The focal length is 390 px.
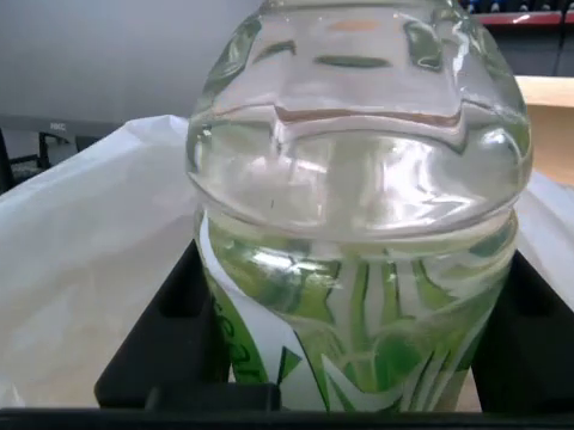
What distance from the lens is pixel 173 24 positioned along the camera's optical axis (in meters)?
0.378

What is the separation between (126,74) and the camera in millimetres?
408

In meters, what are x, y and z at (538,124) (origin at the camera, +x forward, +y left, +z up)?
(0.328, -0.223, 0.080)

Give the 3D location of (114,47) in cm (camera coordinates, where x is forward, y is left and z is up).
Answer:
(41.1, 17.5, 17.2)

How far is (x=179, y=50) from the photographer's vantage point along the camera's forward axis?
14.89 inches

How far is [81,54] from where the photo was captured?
0.430 metres

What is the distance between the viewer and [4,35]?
1.532ft

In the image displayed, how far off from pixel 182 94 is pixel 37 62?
0.202m

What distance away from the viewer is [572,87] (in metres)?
0.311

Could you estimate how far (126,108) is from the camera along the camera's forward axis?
16.30 inches

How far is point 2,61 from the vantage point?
476 millimetres

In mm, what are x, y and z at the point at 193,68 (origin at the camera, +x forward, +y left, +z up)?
(375, 88, 138)

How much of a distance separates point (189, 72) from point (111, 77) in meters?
0.098

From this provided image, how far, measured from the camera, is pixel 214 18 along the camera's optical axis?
35.9 cm
